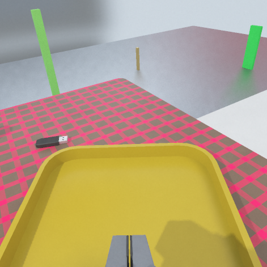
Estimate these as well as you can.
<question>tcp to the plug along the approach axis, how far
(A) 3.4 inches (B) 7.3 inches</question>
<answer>B</answer>
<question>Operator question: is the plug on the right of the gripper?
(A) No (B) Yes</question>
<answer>A</answer>
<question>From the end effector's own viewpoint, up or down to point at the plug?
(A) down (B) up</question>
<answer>B</answer>
